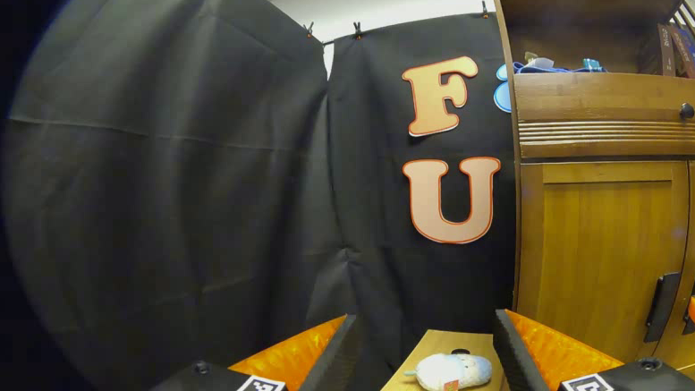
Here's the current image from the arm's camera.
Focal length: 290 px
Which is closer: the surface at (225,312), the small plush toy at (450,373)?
The small plush toy at (450,373)
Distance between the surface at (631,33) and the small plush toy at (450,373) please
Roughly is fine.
Approximately 48 inches
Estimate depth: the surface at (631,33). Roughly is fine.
Approximately 16 inches
